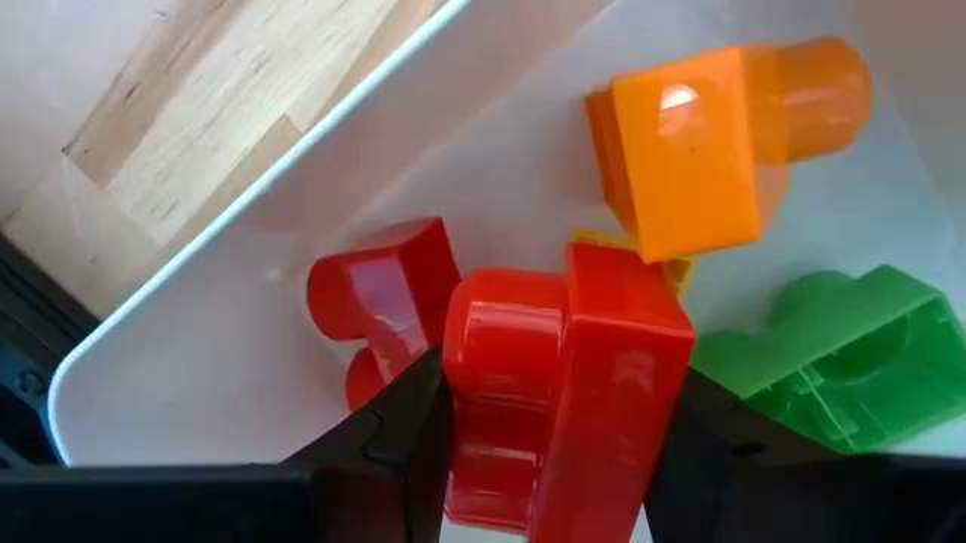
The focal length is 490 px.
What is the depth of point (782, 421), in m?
0.116
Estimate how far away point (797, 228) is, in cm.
13.8
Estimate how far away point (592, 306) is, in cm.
7.5
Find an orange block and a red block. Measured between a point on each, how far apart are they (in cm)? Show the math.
Orange block: at (705, 121), depth ~ 7.4 cm
Red block: at (568, 344), depth ~ 7.4 cm
Offset across the image ~ 4.0 cm
Depth offset = 7.4 - 7.4 = 0.0 cm
Distance = sqrt(offset across the image**2 + depth offset**2) = sqrt(4.0**2 + 0.0**2) = 4.0 cm
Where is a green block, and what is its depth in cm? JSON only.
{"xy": [850, 368], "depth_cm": 11.6}
